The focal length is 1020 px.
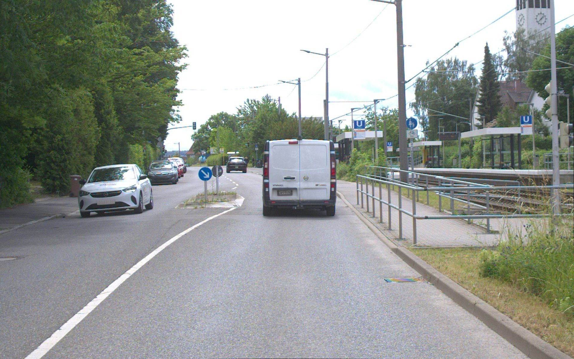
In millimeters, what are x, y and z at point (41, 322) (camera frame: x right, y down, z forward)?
(-2231, 1333, 9381)

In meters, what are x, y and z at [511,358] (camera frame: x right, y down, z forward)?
(1.73, 1.38, 7.82)

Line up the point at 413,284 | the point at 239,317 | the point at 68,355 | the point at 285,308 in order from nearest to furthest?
the point at 68,355, the point at 239,317, the point at 285,308, the point at 413,284

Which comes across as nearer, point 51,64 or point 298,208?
point 298,208

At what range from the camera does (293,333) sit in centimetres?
888

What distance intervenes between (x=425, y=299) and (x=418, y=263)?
3211 mm

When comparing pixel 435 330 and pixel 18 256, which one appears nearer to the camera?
pixel 435 330

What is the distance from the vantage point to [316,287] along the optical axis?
11882 millimetres

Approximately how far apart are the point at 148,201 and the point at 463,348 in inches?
848

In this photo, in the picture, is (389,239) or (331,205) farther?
(331,205)

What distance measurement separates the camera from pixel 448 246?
16.0 metres

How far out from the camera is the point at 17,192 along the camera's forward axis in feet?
109

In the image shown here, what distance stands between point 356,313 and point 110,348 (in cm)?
297

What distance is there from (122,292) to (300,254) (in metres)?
4.90

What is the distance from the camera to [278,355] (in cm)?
795

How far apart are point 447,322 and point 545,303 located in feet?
3.09

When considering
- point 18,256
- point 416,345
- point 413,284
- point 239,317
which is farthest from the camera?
point 18,256

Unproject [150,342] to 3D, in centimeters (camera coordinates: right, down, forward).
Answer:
(-110, 136, 840)

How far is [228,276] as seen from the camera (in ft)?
42.6

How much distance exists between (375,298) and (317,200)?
13.6 metres

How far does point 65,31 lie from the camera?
1186 inches

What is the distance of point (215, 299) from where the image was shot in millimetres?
10915

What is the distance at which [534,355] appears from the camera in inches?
310
